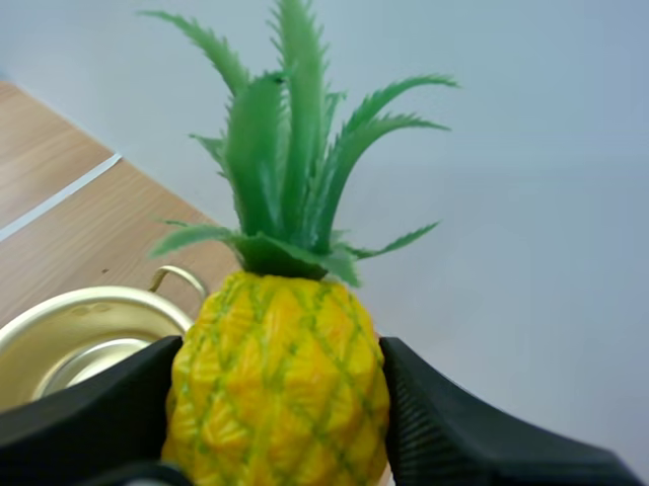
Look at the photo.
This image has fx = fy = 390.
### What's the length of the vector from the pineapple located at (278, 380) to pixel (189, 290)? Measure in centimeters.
34.5 centimeters

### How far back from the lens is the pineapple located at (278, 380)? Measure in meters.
0.085 meters

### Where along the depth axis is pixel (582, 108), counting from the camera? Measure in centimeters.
17.2 centimeters

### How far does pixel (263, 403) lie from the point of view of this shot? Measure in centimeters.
8.3 centimeters

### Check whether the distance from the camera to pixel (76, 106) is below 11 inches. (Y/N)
N

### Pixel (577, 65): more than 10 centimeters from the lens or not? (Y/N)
Y

